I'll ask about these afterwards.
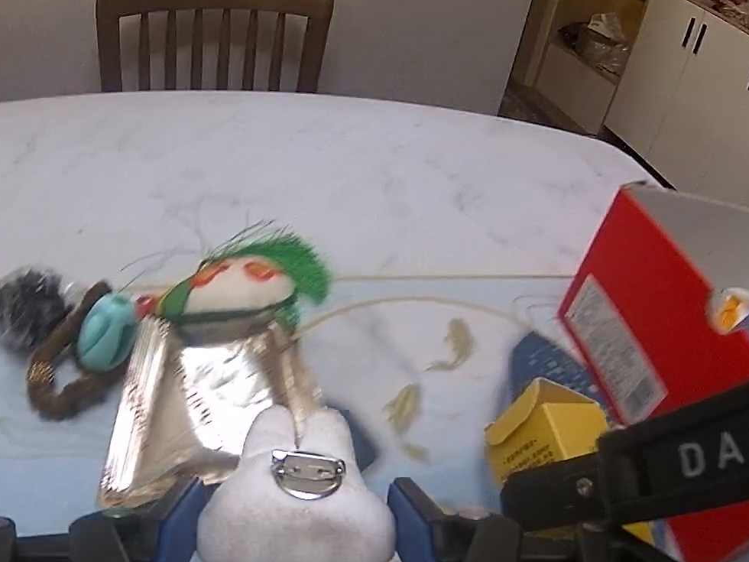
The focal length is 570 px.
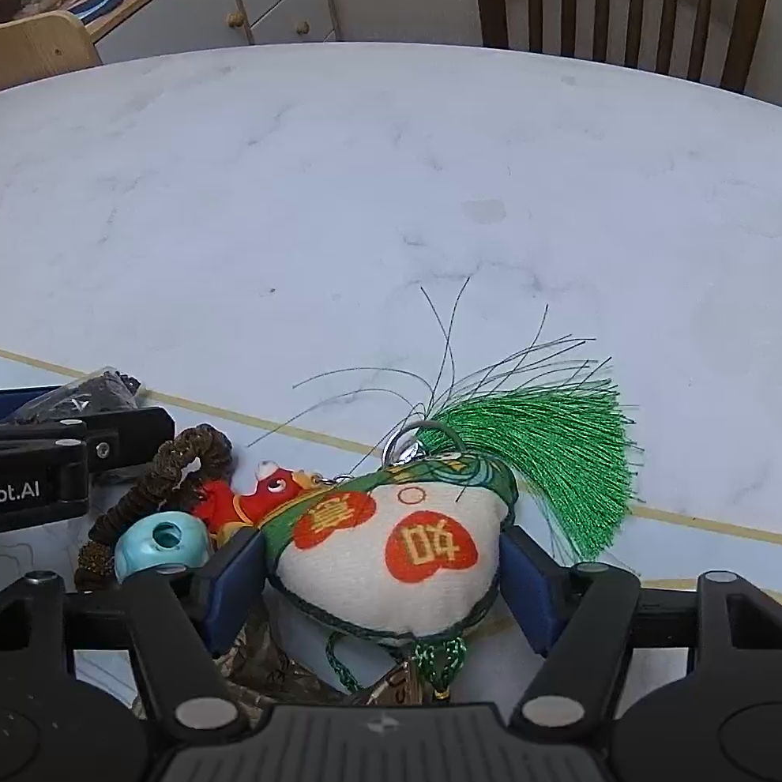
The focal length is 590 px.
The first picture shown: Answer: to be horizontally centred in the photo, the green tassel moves right.
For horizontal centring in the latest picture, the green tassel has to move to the left.
